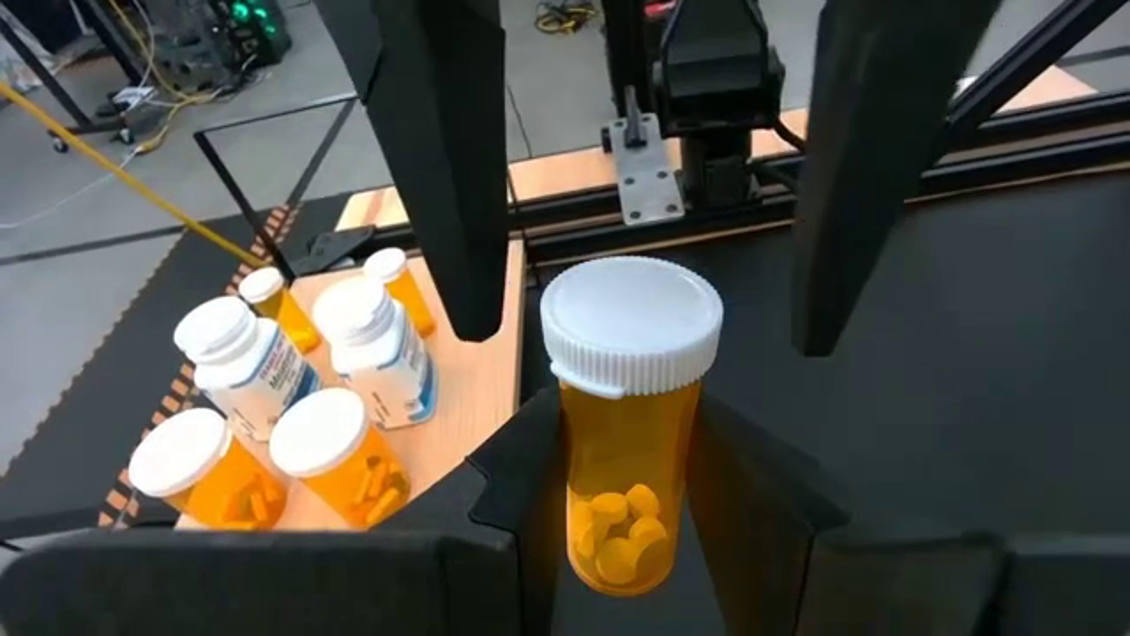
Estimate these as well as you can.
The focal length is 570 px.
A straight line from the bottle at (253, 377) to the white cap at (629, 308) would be 0.298 metres long.
